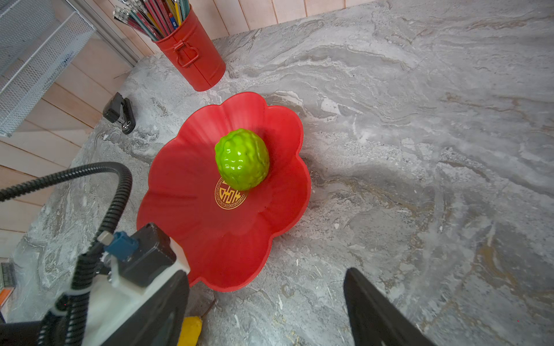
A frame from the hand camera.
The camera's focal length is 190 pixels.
Along the image's vertical axis, the bumpy green ball is displaced from the red scalloped fruit bowl at (224, 224) in this direction: up.
On the horizontal axis of the image, the red scalloped fruit bowl at (224, 224) is positioned relative to the gripper on the left.
